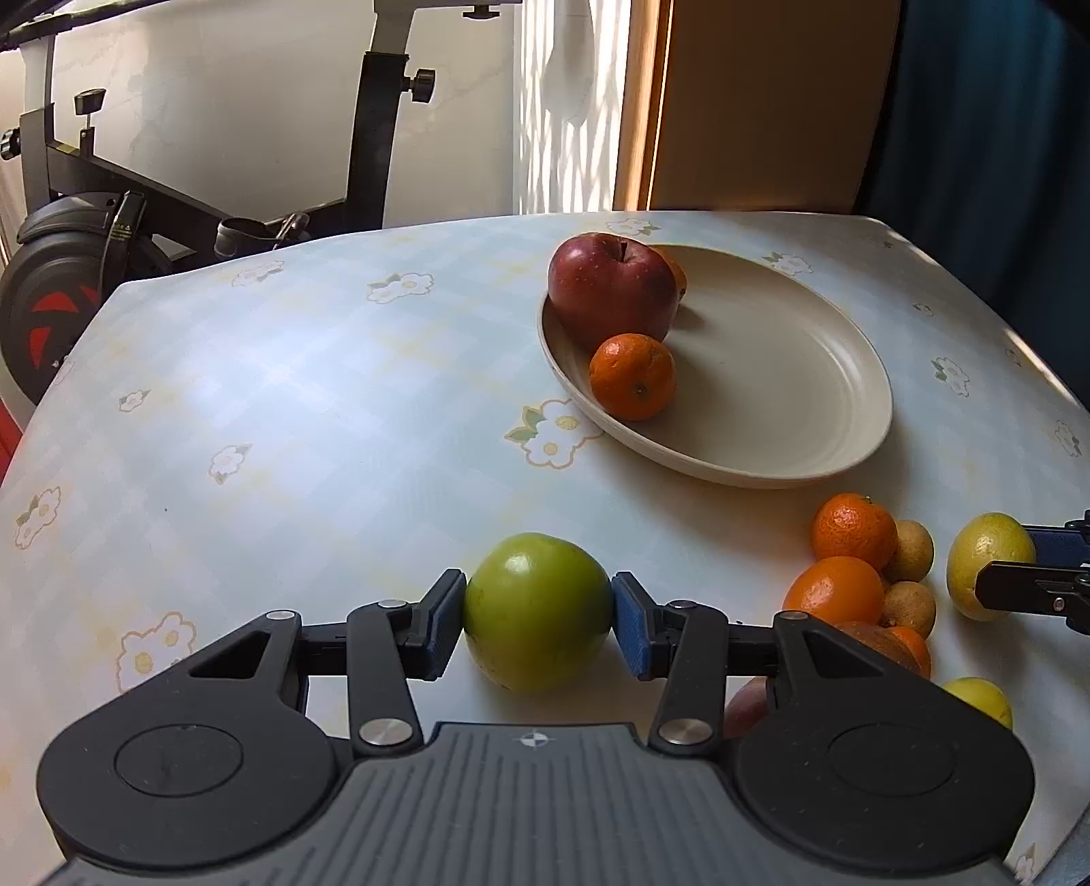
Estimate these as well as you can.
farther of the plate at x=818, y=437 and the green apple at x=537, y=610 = plate
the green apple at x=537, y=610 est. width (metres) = 0.04
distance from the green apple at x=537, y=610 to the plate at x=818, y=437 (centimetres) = 18
